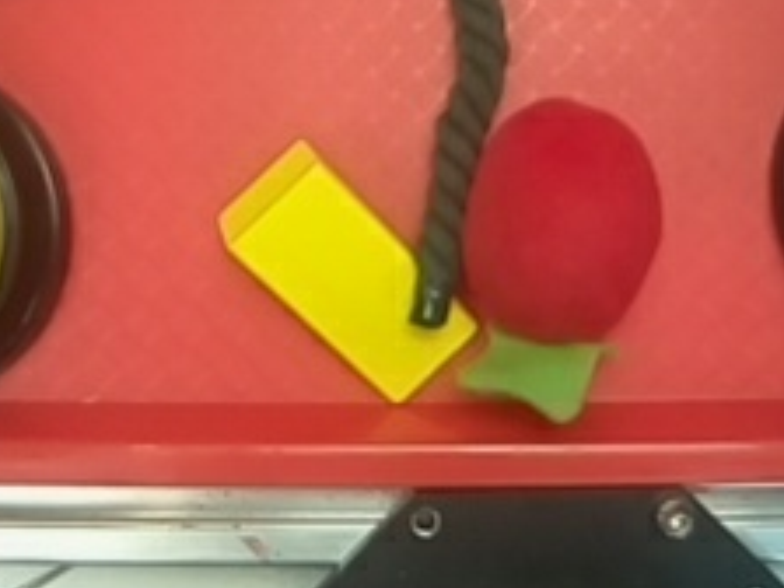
Trimming the picture from its right side, which would disappear sooner: the plush strawberry at pixel 561,208 or the yellow wedge?

The plush strawberry

If this photo were cropped to just its left half, would most of the plush strawberry at pixel 561,208 survive the crop?

No

